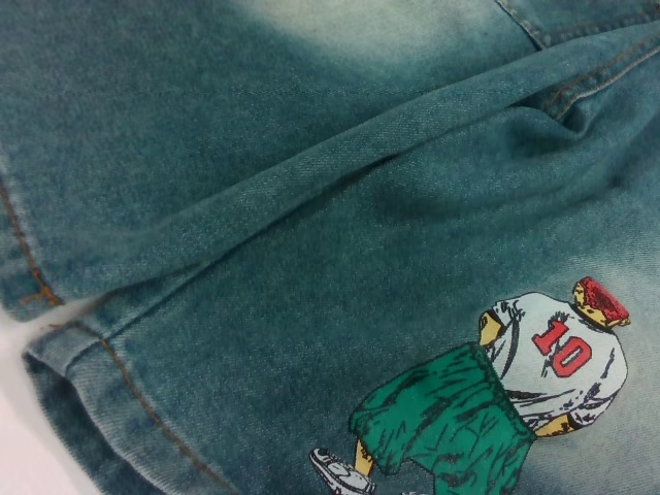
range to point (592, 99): 30cm.
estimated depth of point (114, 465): 19cm.
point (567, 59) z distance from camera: 29cm.
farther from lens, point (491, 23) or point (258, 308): Point (491, 23).
